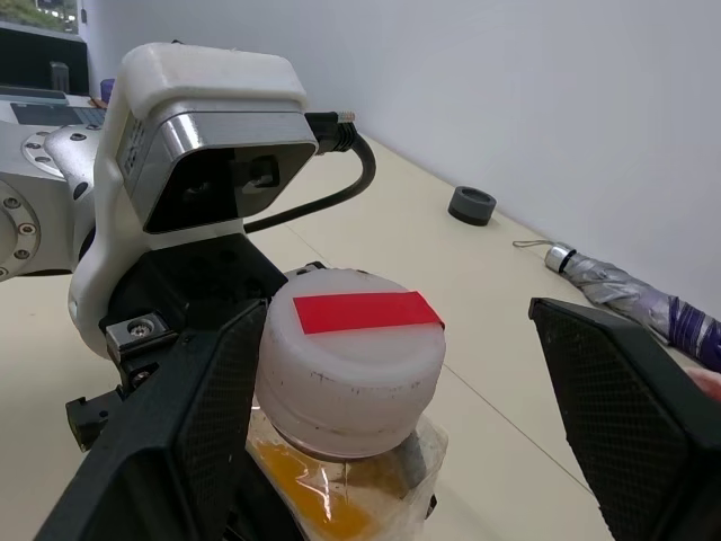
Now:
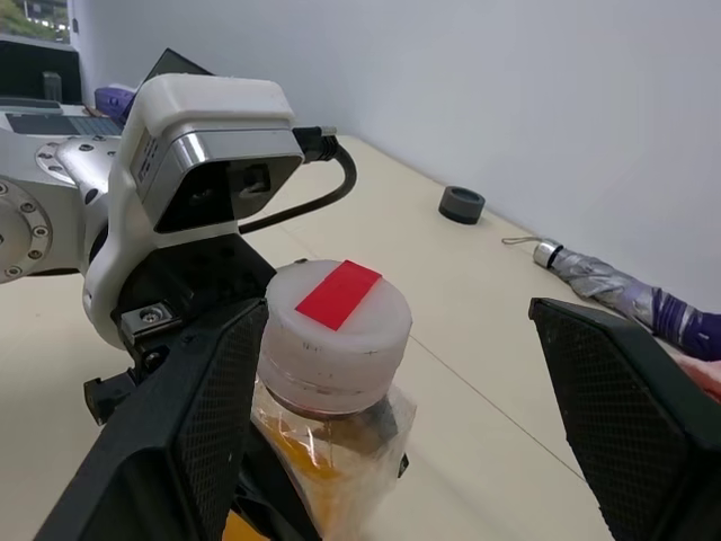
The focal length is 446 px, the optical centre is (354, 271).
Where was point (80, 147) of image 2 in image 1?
[71, 136]
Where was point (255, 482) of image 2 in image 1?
[250, 524]
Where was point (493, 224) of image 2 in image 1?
[504, 226]
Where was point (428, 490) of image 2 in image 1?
[436, 509]
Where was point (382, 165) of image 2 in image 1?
[391, 163]
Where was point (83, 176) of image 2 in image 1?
[73, 168]
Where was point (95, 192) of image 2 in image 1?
[84, 186]
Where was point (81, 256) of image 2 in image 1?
[71, 257]
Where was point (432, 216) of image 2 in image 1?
[442, 218]
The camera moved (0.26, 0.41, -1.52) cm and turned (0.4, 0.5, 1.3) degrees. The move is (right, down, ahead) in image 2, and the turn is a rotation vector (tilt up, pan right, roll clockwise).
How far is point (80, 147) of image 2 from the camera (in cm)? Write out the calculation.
In image 1: (71, 136)
Lens distortion: small
Without the rotation = (71, 136) rotated by (-0.4, -0.5, -1.3) degrees = (63, 145)
Parallax in x = 63 − 80 = -17 px
Pixels from centre = 63 − 354 = -291 px
Depth = (focal length × move right − pixels from centre × move ahead) ÷ parallax = (446 × 0.26 − (-291) × (-1.52)) ÷ (-17) = (115.96 − 442.32) ÷ (-17) = -326.36 ÷ (-17) = 19.2 cm
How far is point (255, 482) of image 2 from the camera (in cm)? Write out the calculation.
In image 1: (250, 524)
Lens distortion: small
Without the rotation = (250, 524) rotated by (-0.4, -0.5, -1.3) degrees = (251, 531)
Parallax in y = 531 − 482 = 49 px
Pixels from centre = 531 − 271 = 260 px
Depth = (focal length × move down − pixels from centre × move ahead) ÷ parallax = (446 × 0.41 − 260 × (-1.52)) ÷ 49 = (182.86 − (-395.2)) ÷ 49 = 578.06 ÷ 49 = 11.8 cm
